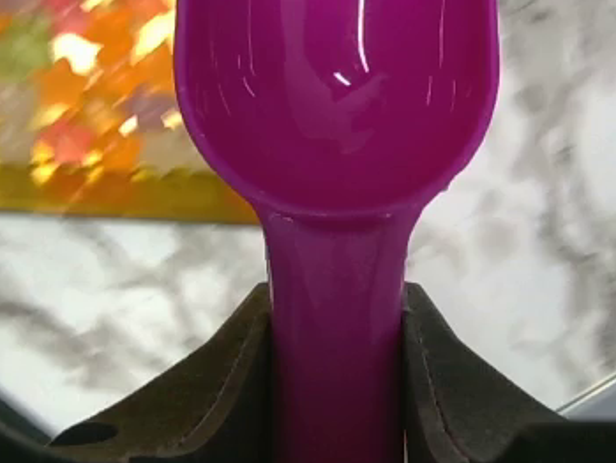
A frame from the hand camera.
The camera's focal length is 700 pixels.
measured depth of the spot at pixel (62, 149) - 30 cm
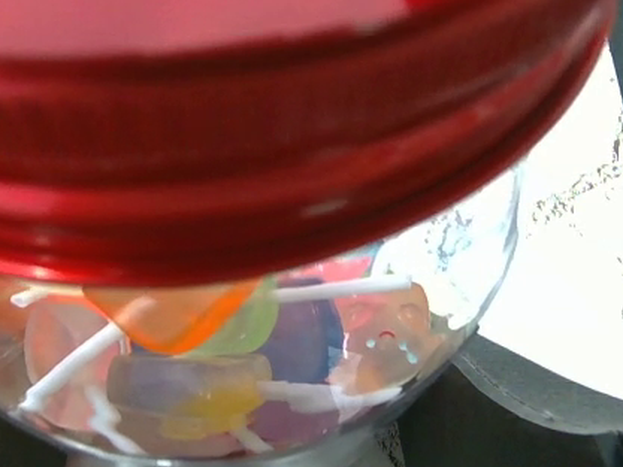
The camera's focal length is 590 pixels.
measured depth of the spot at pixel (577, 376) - 15 cm
